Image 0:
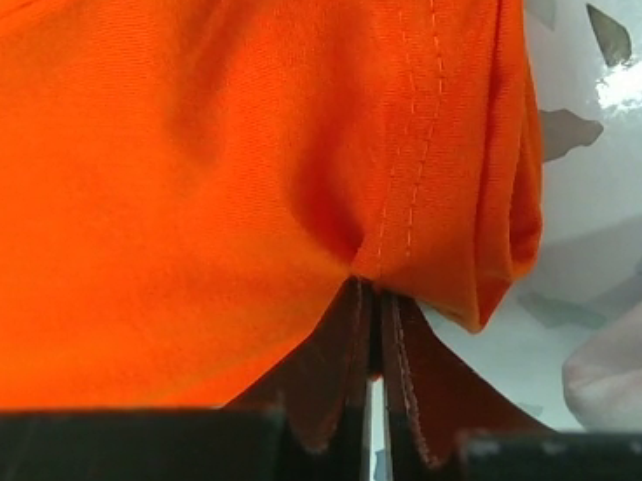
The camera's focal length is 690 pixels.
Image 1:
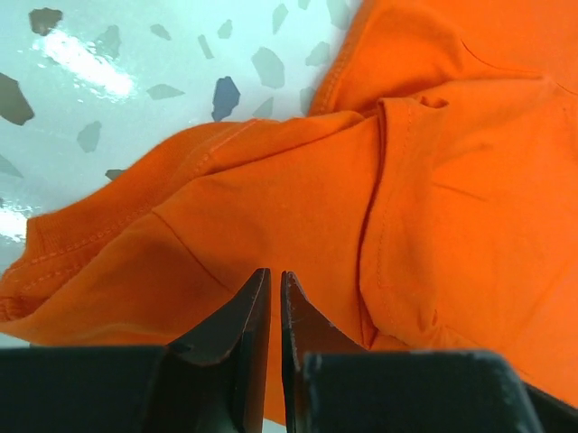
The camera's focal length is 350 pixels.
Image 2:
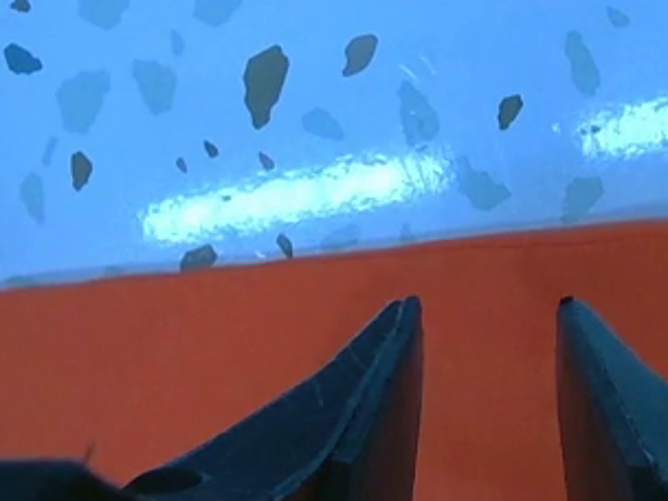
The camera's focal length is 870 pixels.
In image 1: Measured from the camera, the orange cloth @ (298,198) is 16.0cm away.
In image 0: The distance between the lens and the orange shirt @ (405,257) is 12.8cm.
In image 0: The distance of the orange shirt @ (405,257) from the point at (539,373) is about 4.8cm.
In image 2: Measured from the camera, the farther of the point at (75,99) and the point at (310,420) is the point at (75,99).
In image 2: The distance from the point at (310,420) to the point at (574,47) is 16.4cm.
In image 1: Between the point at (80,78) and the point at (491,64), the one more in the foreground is the point at (80,78).
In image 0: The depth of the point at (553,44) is 11.7cm.
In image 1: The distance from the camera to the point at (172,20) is 15.2cm.
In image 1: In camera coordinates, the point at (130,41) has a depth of 14.7cm.
